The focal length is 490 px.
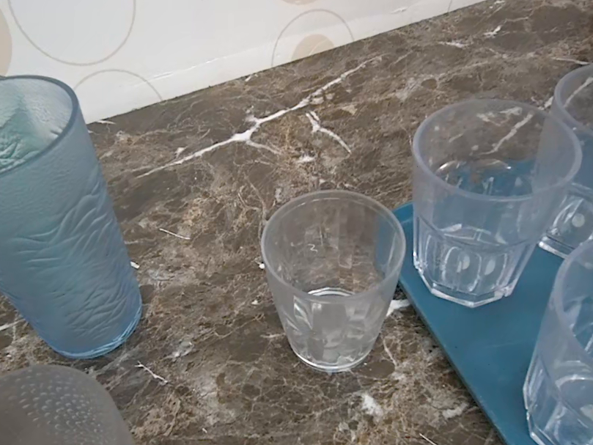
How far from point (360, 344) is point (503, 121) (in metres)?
0.151

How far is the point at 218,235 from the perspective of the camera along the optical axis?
374mm

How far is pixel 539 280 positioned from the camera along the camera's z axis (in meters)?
0.325

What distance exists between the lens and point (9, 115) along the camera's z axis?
261mm

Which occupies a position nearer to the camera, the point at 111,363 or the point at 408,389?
the point at 408,389

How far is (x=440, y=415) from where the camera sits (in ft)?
0.879

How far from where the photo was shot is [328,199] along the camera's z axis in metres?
0.283

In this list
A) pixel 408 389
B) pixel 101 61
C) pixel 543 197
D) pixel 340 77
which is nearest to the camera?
pixel 543 197

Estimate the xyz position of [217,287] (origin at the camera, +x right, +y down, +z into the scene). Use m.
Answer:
(-0.056, 0.043, 0.340)

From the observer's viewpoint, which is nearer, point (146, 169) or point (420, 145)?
point (420, 145)

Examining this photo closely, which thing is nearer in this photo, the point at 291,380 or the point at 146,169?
the point at 291,380

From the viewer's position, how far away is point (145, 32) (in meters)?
0.489

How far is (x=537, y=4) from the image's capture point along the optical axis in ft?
1.982

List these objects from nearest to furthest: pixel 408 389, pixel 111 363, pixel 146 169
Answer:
pixel 408 389 → pixel 111 363 → pixel 146 169

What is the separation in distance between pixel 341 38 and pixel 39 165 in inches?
16.96

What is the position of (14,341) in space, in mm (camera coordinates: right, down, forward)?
(-188, 75, 315)

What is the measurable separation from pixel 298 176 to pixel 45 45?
0.258 meters

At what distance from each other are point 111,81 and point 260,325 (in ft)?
1.008

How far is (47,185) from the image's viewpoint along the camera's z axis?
0.717ft

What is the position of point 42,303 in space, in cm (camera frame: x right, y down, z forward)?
(-13.7, 4.2, 25.9)

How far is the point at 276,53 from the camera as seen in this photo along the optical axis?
0.553 m

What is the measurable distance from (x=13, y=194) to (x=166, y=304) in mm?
141

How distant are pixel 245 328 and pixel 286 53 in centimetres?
33.8
